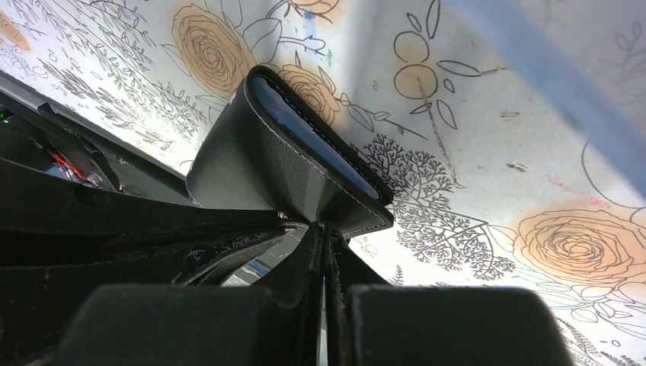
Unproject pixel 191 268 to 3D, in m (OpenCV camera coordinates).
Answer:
(-0.045, 0.027, 0.109)

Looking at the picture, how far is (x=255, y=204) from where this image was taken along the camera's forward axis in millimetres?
161

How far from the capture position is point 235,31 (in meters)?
0.113

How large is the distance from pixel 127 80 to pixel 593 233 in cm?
21.4

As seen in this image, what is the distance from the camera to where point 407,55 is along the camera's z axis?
0.089 meters

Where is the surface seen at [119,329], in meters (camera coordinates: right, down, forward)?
(-0.020, 0.014, 0.031)

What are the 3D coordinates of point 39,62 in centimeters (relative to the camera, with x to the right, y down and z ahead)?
(-18.9, -8.2, 21.5)

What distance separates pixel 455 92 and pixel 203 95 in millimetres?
111

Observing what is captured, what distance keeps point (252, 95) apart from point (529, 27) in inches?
3.21

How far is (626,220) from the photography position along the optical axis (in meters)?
0.092

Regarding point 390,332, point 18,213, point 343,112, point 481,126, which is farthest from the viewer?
point 343,112

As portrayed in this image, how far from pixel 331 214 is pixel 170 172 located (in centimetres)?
16.4

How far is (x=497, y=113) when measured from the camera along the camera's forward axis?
88 millimetres

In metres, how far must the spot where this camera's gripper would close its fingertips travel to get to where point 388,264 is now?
0.050

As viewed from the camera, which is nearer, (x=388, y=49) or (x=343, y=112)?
(x=388, y=49)

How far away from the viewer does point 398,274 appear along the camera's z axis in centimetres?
17.9

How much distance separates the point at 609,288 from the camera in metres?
0.113

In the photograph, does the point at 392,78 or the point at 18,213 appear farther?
the point at 392,78

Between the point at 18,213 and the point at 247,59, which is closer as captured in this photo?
the point at 18,213

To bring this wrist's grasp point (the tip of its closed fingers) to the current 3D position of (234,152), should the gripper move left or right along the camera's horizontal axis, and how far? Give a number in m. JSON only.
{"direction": "left", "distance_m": 0.038}

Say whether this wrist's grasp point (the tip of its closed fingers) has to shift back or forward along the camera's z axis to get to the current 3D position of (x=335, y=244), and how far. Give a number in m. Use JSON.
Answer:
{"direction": "back", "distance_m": 0.037}

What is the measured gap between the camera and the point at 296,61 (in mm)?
109

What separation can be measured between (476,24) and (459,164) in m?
0.044

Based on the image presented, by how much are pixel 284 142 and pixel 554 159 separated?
83mm

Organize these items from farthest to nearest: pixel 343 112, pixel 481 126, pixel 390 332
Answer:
pixel 343 112, pixel 481 126, pixel 390 332

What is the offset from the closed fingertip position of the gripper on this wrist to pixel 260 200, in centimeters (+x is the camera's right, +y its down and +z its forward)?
(-3.0, -1.2, 0.7)

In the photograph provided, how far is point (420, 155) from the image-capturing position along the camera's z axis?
0.367 ft
